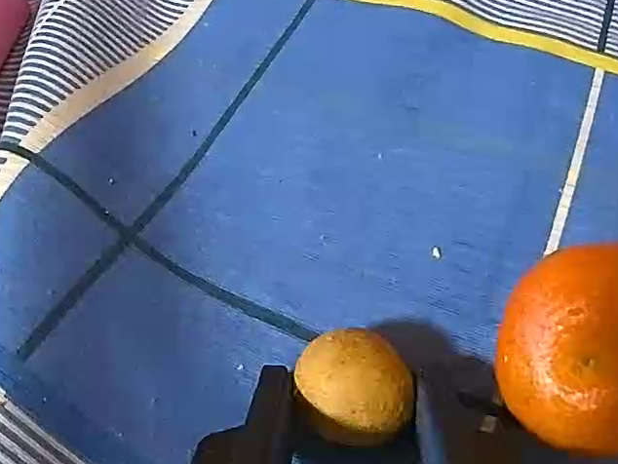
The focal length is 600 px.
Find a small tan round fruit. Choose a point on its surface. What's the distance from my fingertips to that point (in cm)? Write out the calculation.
Where the fingertips would meet: pixel (359, 389), depth ≈ 12.9 cm
Small tan round fruit: pixel (352, 377), depth ≈ 11.0 cm
Ahead = object depth − fingertip depth = 11.0 − 12.9 = -1.9 cm
Right of the fingertips ≈ -0.1 cm
Down from the fingertips ≈ -0.8 cm
Total distance = √(ahead² + right² + down²) = √((-1.9)² + (-0.1)² + (-0.8)²) = 2.1 cm
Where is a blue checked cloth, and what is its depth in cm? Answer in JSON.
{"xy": [270, 113], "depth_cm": 16.6}
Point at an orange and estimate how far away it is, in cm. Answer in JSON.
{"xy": [600, 360], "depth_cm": 9.3}
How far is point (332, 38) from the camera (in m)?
0.18
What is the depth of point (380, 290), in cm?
13.6
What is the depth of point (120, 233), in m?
0.14
